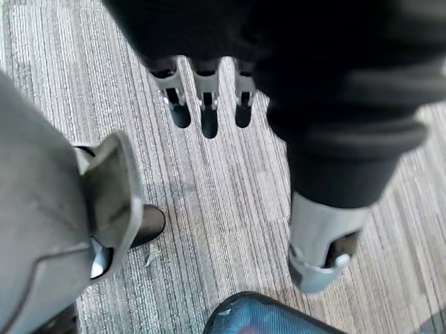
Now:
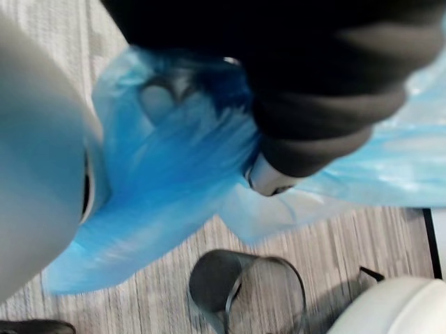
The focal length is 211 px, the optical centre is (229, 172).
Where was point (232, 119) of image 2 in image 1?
out of view
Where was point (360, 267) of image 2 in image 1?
out of view
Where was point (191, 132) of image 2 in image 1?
out of view
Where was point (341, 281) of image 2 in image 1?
[432, 313]
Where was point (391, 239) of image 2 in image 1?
out of view
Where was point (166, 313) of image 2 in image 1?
out of view
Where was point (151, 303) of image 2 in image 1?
out of view
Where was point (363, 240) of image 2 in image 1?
out of view
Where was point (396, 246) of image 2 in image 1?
out of view
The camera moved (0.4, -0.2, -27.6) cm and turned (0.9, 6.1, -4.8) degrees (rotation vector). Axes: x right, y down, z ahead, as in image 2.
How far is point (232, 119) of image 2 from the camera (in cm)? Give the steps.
In image 1: out of view, so can't triangulate
Depth by eye ≈ 9.4 cm
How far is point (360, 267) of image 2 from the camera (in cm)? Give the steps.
In image 1: out of view, so can't triangulate
Depth by eye ≈ 111.9 cm
